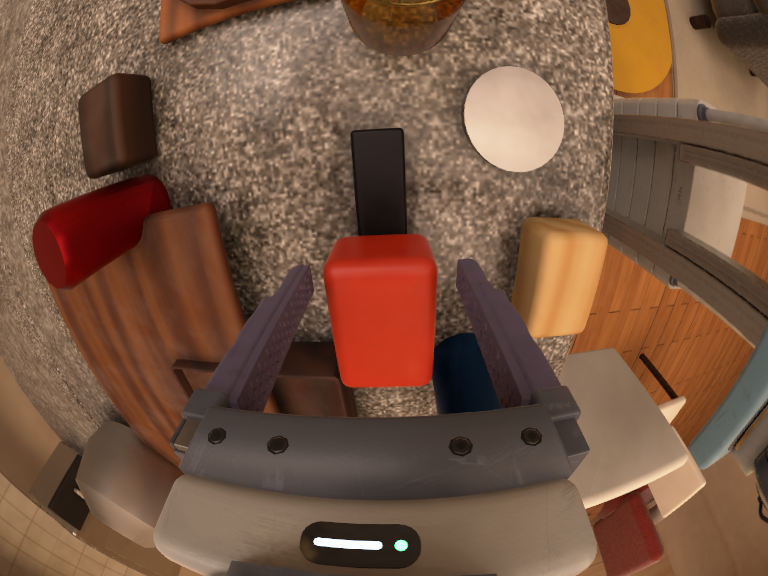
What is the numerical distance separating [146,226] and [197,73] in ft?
0.429

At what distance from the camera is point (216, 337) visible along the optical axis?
0.238 metres

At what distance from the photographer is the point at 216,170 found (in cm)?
20.9

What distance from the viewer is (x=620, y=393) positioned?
24.65 inches

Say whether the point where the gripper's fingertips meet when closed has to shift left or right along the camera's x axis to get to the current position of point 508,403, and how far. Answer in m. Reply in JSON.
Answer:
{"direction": "right", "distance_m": 0.038}

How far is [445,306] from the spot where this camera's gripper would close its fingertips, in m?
0.113

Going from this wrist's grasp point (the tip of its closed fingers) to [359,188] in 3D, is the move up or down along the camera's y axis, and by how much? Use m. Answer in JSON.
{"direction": "up", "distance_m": 0.059}

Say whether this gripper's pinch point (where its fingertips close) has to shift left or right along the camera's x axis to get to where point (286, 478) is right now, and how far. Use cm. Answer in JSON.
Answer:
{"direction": "left", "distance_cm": 1.8}

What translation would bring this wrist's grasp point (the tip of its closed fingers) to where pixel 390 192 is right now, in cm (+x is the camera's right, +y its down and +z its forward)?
(0.4, -5.6, 2.7)

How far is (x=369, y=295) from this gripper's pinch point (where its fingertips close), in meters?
0.019

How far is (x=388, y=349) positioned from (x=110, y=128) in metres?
0.263

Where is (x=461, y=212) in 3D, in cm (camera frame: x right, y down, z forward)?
(6.0, -5.8, 22.4)

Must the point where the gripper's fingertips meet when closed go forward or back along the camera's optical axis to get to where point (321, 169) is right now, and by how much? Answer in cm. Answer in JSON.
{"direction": "forward", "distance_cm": 4.3}

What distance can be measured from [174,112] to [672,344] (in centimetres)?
263.9

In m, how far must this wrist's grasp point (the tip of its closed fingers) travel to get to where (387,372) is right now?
0.060

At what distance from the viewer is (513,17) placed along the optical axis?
0.483 ft

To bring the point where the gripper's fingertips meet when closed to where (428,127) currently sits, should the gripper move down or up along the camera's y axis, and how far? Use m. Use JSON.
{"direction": "up", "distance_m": 0.107}

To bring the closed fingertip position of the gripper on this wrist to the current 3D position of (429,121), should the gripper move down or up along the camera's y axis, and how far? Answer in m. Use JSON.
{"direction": "up", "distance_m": 0.111}

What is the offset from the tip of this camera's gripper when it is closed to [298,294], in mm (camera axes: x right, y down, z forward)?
(-41, 10, -27)

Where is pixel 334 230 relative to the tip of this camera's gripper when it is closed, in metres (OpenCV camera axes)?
(-0.039, -0.038, 0.065)
